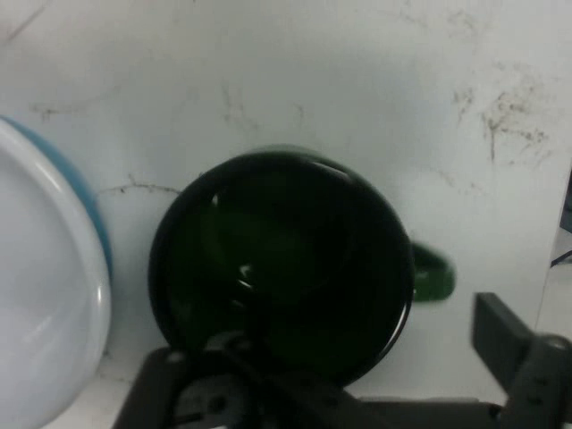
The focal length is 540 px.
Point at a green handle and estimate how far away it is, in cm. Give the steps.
Position in the image: (433, 273)
Edge pixels: (432, 249), (435, 301)
Apparent size = sqrt((435 - 432)^2 + (301 - 249)^2) = 52 px
True size ≈ 2.8 cm
Depth = focal length * true size / apparent size = 540 * 2.8 / 52 = 29.1 cm
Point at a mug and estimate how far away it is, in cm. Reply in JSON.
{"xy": [286, 260], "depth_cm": 24.6}
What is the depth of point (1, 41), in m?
0.25
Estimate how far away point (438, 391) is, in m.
0.29
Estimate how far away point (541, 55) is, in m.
0.24
